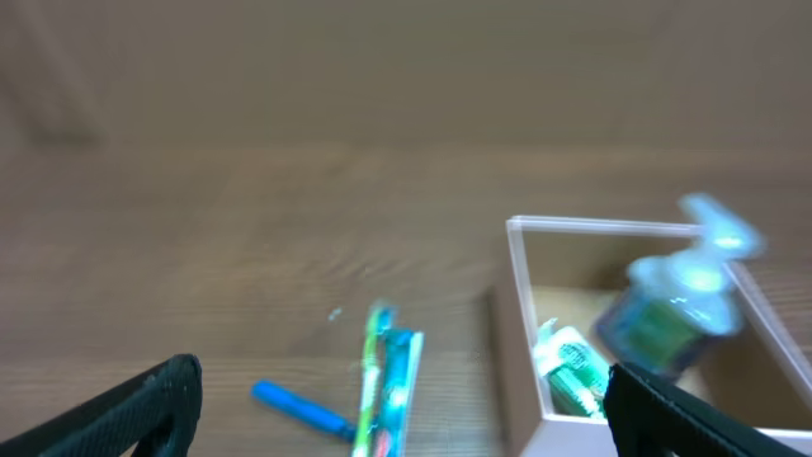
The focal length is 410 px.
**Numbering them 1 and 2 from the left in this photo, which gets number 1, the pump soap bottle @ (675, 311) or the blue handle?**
the blue handle

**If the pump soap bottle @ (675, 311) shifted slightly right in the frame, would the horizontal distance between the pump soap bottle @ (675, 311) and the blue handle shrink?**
no

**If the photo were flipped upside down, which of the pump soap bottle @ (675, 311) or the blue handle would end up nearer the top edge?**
the blue handle

